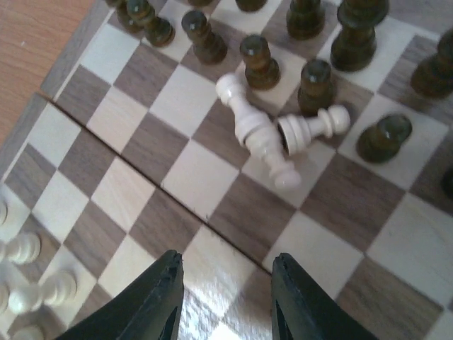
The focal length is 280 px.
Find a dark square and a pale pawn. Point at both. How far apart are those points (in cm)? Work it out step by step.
Dark square: pixel (88, 159), depth ≈ 15.4 cm
Pale pawn: pixel (255, 131), depth ≈ 11.3 cm
Offset in the image plane ≈ 8.9 cm
Depth offset = 15.4 - 11.3 = 4.1 cm
Total distance = √(offset in the image plane² + depth offset²) = √(8.9² + 4.1²) = 9.8 cm
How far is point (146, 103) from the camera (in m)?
0.149
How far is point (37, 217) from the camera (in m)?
0.158
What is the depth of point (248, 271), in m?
0.120
